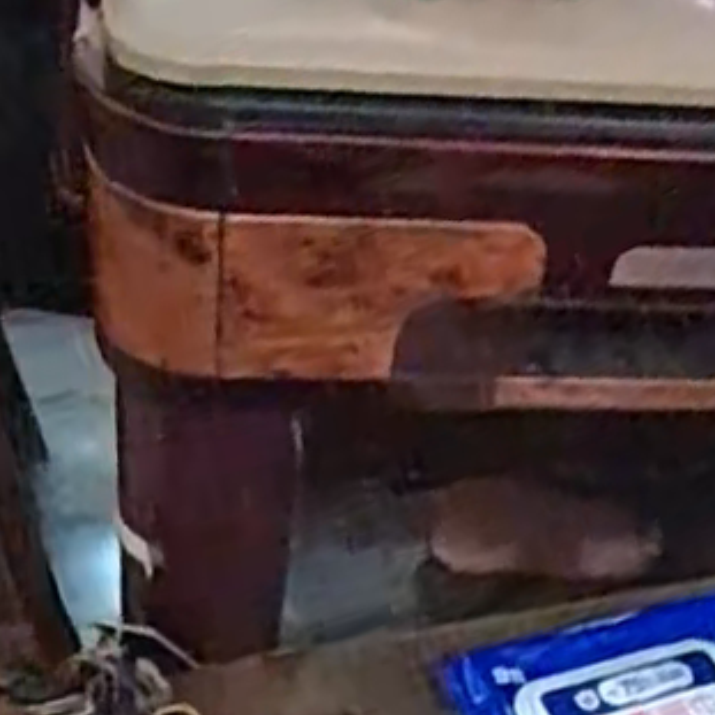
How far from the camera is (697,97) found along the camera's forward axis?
0.427 metres

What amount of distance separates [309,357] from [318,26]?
0.363 ft

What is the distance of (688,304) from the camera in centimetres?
46.5

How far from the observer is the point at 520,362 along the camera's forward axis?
1.557ft

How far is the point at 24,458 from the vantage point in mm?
1244

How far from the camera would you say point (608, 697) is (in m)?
0.534

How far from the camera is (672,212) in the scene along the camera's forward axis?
43.9 cm

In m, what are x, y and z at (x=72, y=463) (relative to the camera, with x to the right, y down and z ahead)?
(-0.255, 0.095, 1.254)

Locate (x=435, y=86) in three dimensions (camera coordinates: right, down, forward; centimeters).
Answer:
(2.3, -7.9, 41.1)

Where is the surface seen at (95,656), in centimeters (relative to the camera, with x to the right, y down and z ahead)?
(-9.8, 11.2, 52.4)

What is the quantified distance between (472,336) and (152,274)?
106 millimetres

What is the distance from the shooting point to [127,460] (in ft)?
1.667

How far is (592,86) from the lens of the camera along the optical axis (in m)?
0.419

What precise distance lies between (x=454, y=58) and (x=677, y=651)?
0.268 m

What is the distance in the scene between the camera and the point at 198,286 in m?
0.443

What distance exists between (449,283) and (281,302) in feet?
0.176
